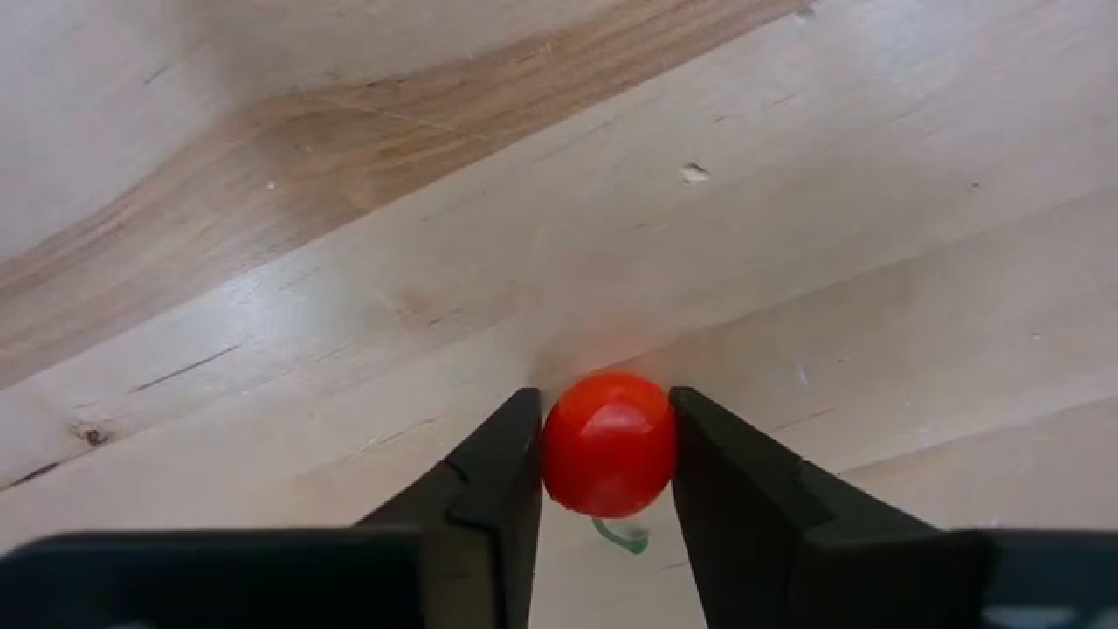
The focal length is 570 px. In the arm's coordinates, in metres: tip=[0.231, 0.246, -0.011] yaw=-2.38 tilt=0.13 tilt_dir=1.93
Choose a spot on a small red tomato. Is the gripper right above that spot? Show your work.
Small red tomato: pixel (612, 418)
Where the gripper would land: (614, 418)
Offset right in the picture: about -0.001 m
Offset up in the picture: about 0.011 m
Picture right, in the arm's axes = (cos(yaw), sin(yaw)) = (cos(-2.38), sin(-2.38)) = (-0.724, -0.690)
Picture up, in the arm's axes = (-sin(yaw), cos(yaw)) = (0.690, -0.724)
Move = offset right * picture right + offset up * picture up = -0.001 * (-0.724, -0.690) + 0.011 * (0.690, -0.724) = (0.008, -0.007) m
Goal = tip + move = (0.231, 0.246) + (0.008, -0.007) = (0.239, 0.239) m
Distance to move = sqrt(0.008^2 + (-0.007)^2) = 0.011 m
Lined up (within 0.02 m)? 0.011 < 0.02, so yes
